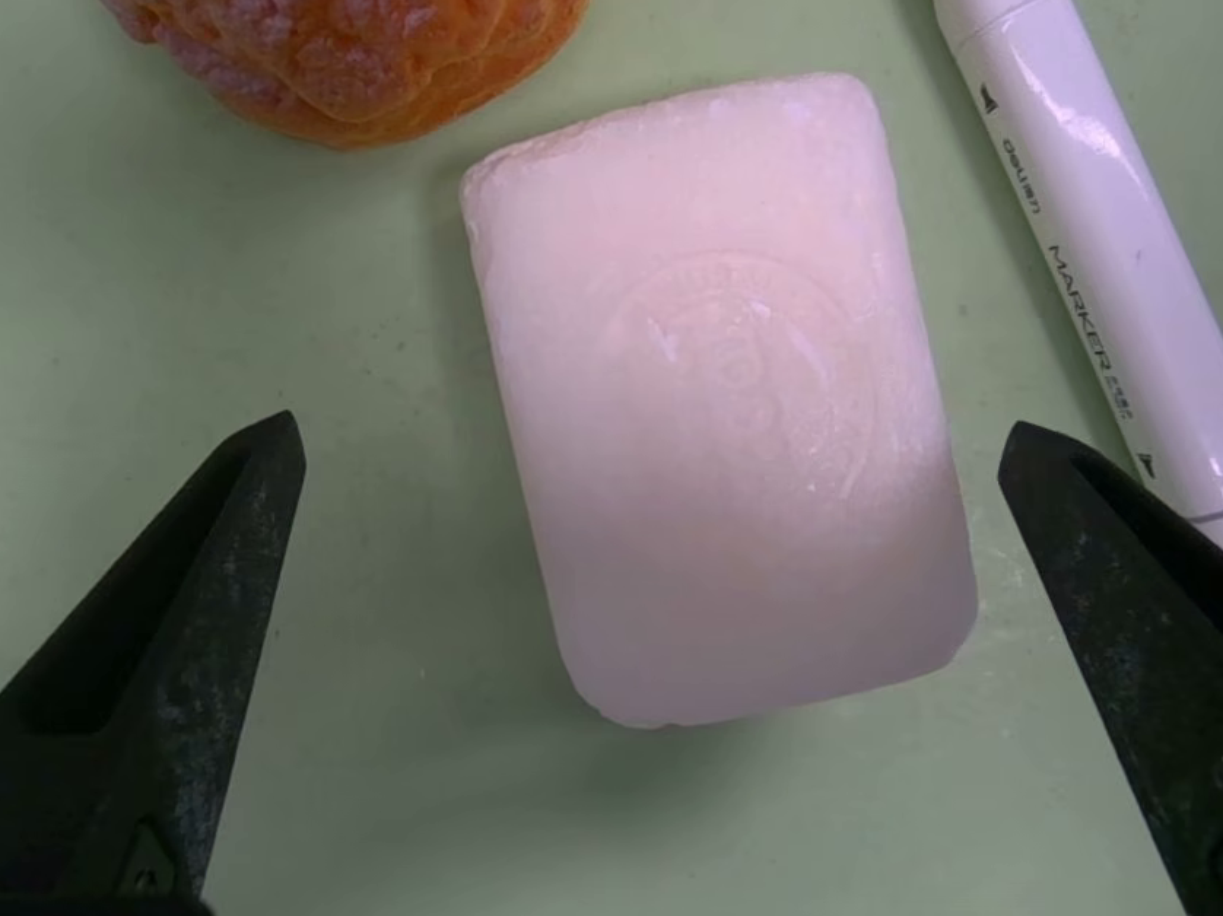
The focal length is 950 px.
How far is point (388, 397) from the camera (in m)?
0.15
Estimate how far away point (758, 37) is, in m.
0.15
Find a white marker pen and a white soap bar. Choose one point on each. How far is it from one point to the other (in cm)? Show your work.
White marker pen: pixel (1048, 107), depth ≈ 13.5 cm
White soap bar: pixel (685, 226), depth ≈ 12.6 cm
Gap across the image ≈ 5.8 cm
Depth gap = 13.5 - 12.6 = 0.9 cm
Distance = √(gap across the image² + depth gap²) = √(5.8² + 0.9²) = 5.9 cm
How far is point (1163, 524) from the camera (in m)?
0.10
